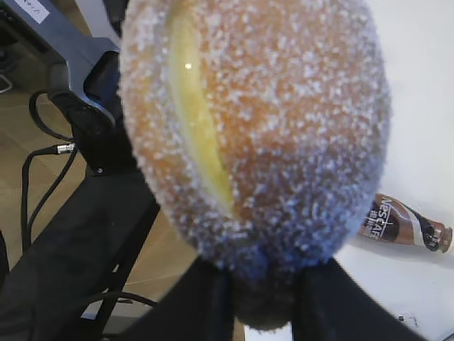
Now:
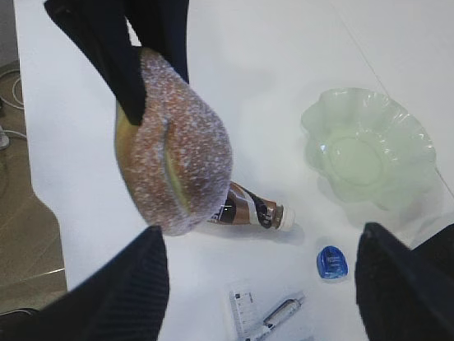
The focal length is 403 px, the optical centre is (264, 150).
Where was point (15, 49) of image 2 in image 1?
hidden
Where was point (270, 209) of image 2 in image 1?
[437, 231]
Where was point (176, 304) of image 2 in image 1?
hidden
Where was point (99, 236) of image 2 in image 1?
hidden
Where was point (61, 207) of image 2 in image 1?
hidden
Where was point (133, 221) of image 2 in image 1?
hidden
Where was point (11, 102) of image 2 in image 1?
hidden
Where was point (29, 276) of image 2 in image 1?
hidden
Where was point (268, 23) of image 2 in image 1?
[429, 33]
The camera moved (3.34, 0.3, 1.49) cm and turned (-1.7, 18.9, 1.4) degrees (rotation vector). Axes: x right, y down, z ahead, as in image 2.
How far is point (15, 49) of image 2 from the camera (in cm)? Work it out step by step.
In image 1: hidden, so can't triangulate
Depth ≈ 152.8 cm
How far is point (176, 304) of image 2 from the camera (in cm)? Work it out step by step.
In image 1: hidden, so can't triangulate
Depth ≈ 48.2 cm
